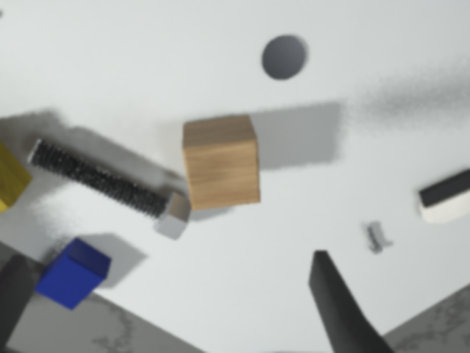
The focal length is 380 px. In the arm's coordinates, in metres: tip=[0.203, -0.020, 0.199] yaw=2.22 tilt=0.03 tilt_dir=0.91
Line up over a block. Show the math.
Block: at (222, 163)
Spot straight below the gripper: (179, 145)
Offset right in the picture ≈ 0.021 m
Offset up in the picture ≈ 0.006 m, ignoring height (the point only appears below the landing spot because of the viewpoint)
Picture right, in the arm's axes = (cos(yaw), sin(yaw)) = (cos(2.22), sin(2.22)) = (-0.605, 0.797)
Picture up, in the arm's axes = (-sin(yaw), cos(yaw)) = (-0.797, -0.605)
Move = offset right · picture right + offset up · picture up = 0.021 · (-0.605, 0.797) + 0.006 · (-0.797, -0.605) = (-0.017, 0.013) m
Target = tip + move = (0.203, -0.020) + (-0.017, 0.013) = (0.186, -0.007) m
Length of the move = √((-0.017)² + 0.013²) = 0.021 m
Lined up before the move (within 0.02 m)? 0.021 ≥ 0.02, so no
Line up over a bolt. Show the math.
Bolt: at (119, 191)
Spot straight below the gripper: (179, 145)
Offset right in the picture ≈ -0.034 m
Offset up in the picture ≈ -0.020 m
Picture right, in the arm's axes = (cos(yaw), sin(yaw)) = (cos(2.22), sin(2.22)) = (-0.605, 0.797)
Picture up, in the arm's axes = (-sin(yaw), cos(yaw)) = (-0.797, -0.605)
Move = offset right · picture right + offset up · picture up = -0.034 · (-0.605, 0.797) + (-0.020) · (-0.797, -0.605) = (0.037, -0.015) m
Target = tip + move = (0.203, -0.020) + (0.037, -0.015) = (0.240, -0.035) m
Length of the move = √(0.037² + (-0.015)²) = 0.040 m
Lined up before the move (within 0.02 m)? 0.040 ≥ 0.02, so no
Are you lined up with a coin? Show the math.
Coin: at (283, 58)
Spot straight below the gripper: (179, 145)
Offset right in the picture ≈ 0.053 m
Offset up in the picture ≈ 0.046 m
Picture right, in the arm's axes = (cos(yaw), sin(yaw)) = (cos(2.22), sin(2.22)) = (-0.605, 0.797)
Picture up, in the arm's axes = (-sin(yaw), cos(yaw)) = (-0.797, -0.605)
Move = offset right · picture right + offset up · picture up = 0.053 · (-0.605, 0.797) + 0.046 · (-0.797, -0.605) = (-0.069, 0.014) m
Target = tip + move = (0.203, -0.020) + (-0.069, 0.014) = (0.134, -0.006) m
Length of the move = √((-0.069)² + 0.014²) = 0.070 m
Lined up (within 0.02 m)? 0.070 ≥ 0.02, so no
